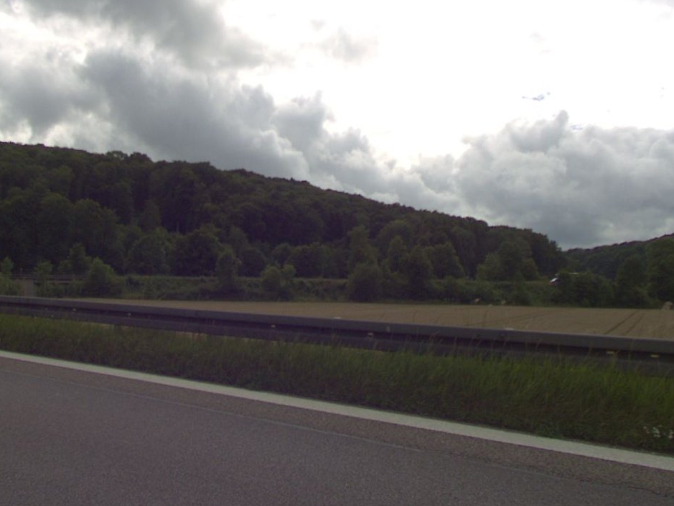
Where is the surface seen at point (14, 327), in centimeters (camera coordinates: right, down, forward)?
(-508, 113, 1074)

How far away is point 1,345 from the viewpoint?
10.6 metres

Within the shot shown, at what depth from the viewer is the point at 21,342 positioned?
10.4 m

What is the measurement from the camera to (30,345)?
1023 cm

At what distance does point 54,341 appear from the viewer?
9.95 m

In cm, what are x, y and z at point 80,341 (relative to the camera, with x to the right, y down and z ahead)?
(-355, 118, 955)

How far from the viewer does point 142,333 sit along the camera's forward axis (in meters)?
9.75

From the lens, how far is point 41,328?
10.3 meters

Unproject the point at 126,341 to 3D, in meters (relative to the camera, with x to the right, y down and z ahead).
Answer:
(-2.82, 1.13, 9.28)

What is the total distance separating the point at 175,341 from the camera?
901 centimetres

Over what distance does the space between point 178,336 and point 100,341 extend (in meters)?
1.12

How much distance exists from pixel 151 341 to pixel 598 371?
5.54 m

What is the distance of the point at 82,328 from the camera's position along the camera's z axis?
32.3 feet

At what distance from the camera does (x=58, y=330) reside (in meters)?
9.98
